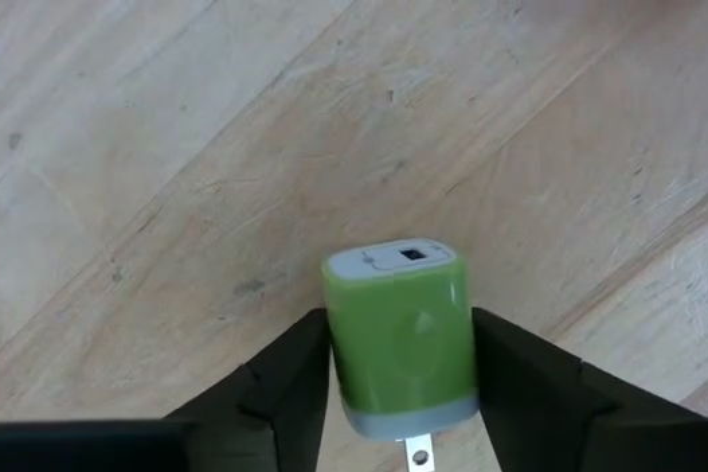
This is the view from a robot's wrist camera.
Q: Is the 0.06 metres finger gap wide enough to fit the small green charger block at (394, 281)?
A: Yes
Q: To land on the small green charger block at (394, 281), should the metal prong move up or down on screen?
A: Up
